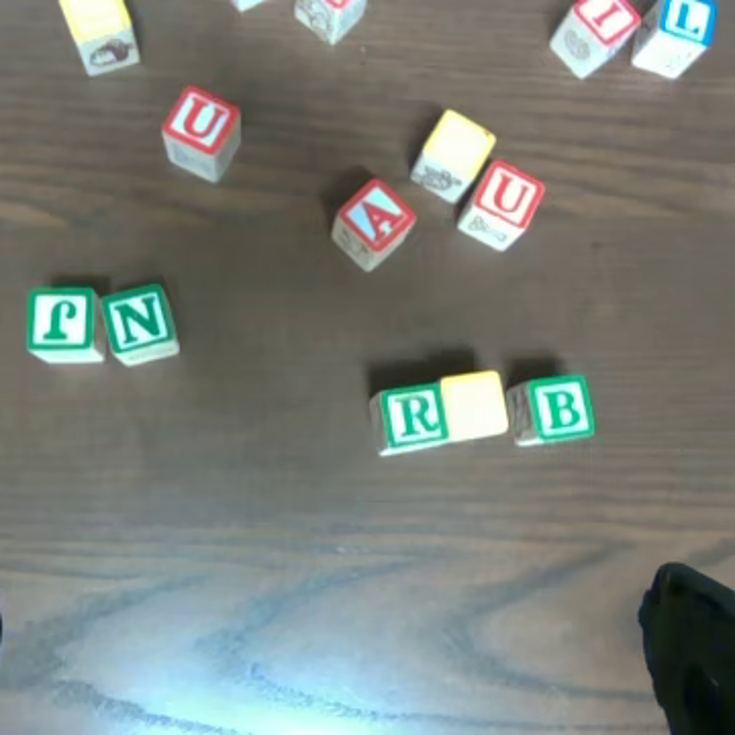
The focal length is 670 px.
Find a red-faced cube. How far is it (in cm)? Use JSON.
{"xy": [203, 123], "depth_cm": 33.0}
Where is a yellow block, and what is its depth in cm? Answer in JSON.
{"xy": [470, 390], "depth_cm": 31.9}
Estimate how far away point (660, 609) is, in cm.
8.9
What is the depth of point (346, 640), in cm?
32.2
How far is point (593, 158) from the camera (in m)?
0.38
